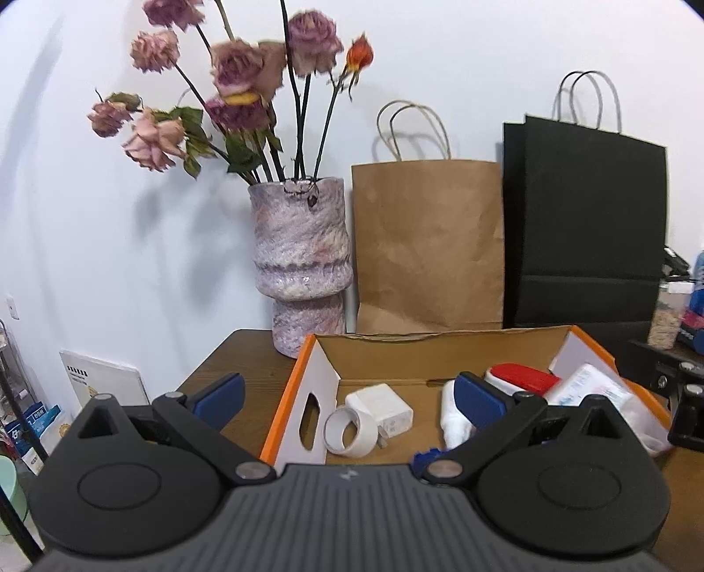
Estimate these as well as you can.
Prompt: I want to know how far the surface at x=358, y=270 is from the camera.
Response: 46.7 cm

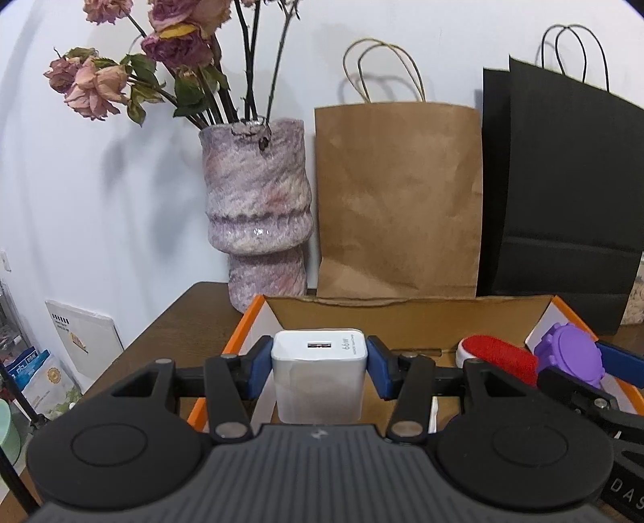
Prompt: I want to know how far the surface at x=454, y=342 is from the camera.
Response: 29.9 cm

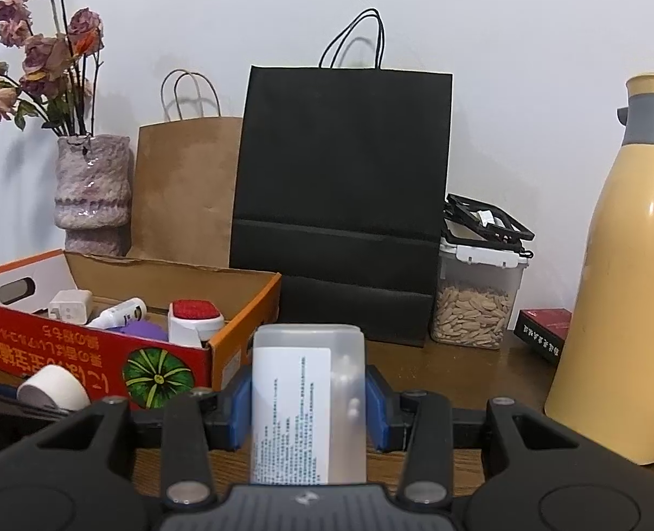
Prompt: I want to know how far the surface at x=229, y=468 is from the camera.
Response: 22.5 cm

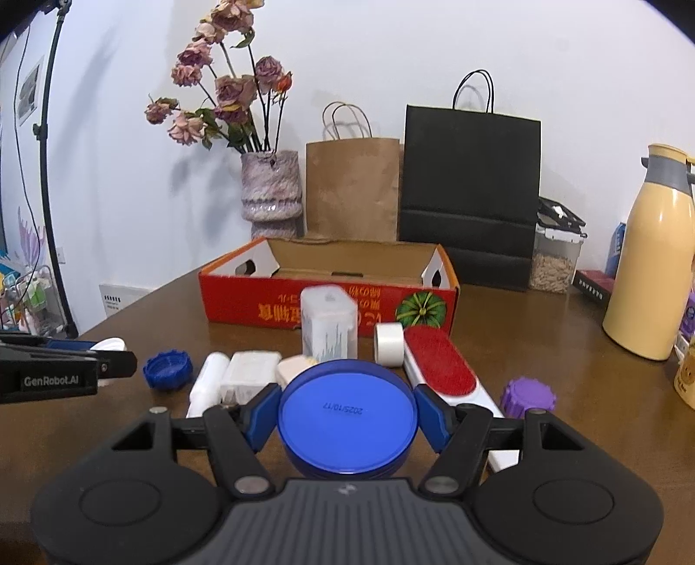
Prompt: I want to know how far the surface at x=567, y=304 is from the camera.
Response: 49.6 cm

